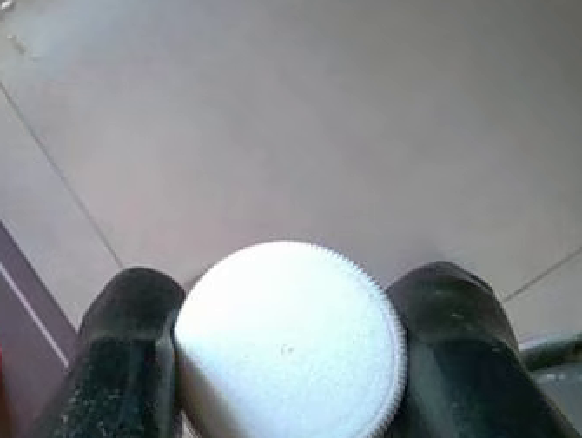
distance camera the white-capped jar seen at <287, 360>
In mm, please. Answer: Depth: 79 mm.
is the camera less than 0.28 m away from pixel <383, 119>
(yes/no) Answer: No
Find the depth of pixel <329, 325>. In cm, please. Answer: About 8.1 cm from the camera.
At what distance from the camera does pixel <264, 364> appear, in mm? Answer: Estimated at 79 mm.
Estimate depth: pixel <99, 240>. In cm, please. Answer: Maybe 71.0 cm.
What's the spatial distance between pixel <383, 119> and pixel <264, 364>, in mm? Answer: 590 mm
